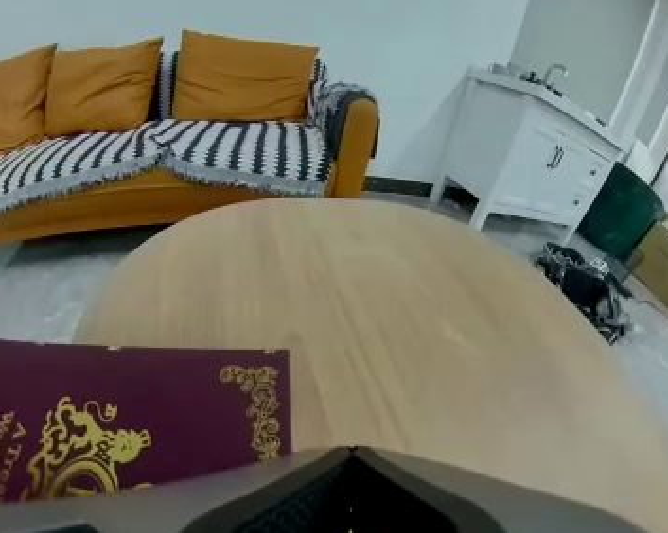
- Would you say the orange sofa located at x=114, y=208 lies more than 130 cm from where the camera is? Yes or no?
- No
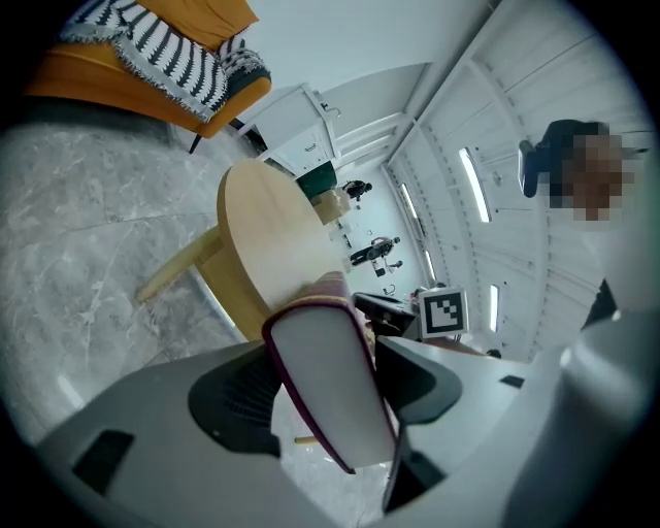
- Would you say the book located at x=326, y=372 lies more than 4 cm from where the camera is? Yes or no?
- Yes
